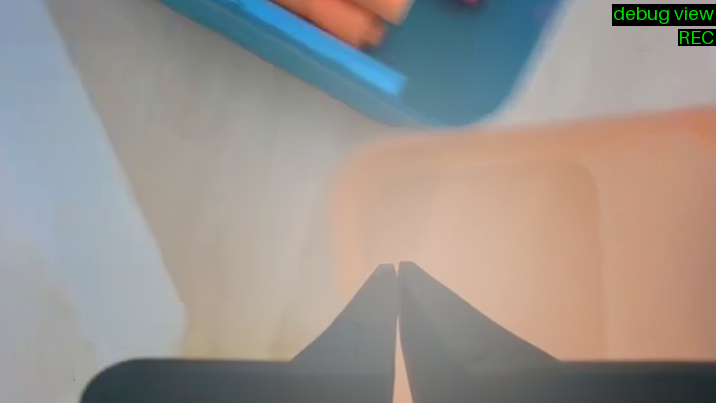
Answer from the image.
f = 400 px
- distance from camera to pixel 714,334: 18.0cm
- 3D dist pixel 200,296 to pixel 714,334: 22.9cm
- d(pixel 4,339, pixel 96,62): 12.1cm
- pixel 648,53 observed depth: 17.4cm
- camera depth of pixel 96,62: 16.1cm
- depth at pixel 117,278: 16.5cm
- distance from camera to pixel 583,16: 17.1cm
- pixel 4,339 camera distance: 16.3cm
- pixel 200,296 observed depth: 16.7cm
